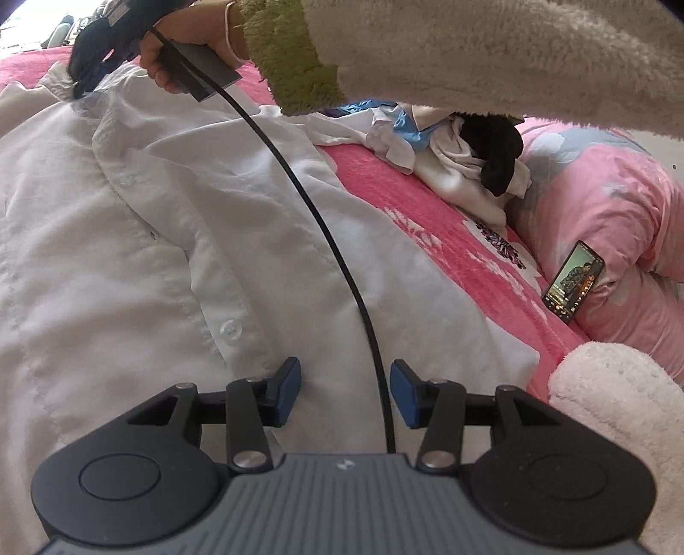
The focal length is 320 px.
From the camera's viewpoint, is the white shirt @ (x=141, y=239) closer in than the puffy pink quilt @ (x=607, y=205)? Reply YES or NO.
YES.

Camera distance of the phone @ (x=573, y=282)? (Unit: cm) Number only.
50.0

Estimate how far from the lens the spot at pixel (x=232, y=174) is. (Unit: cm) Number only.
23.7

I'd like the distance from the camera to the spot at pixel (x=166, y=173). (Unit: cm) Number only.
20.0

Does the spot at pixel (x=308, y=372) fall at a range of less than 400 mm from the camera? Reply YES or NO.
YES.

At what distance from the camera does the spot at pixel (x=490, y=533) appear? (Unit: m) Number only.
0.038

